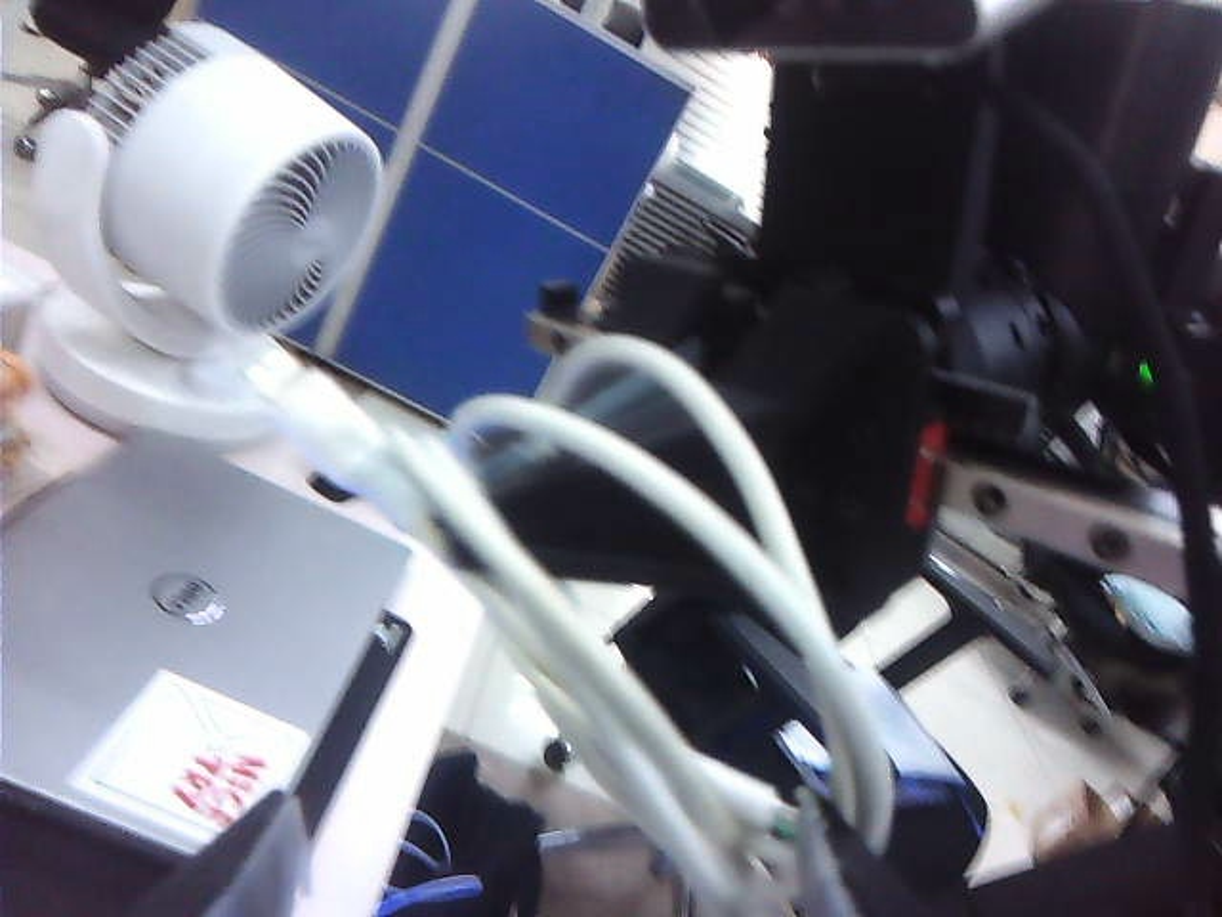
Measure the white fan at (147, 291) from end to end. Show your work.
True span: about 31.4 cm
Opposite edges: (85, 417), (263, 58)
Apparent span = sqrt((263 - 85)^2 + (417 - 58)^2) = 401 px
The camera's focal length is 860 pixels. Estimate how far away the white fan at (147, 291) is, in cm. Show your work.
Depth = focal length * true span / apparent span = 860 * 31.4 / 401 = 67.3 cm
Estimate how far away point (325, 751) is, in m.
0.53
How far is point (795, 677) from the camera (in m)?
1.02
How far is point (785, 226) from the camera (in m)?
0.18
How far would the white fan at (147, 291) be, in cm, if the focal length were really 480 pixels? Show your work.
Depth = focal length * true span / apparent span = 480 * 31.4 / 401 = 37.6 cm
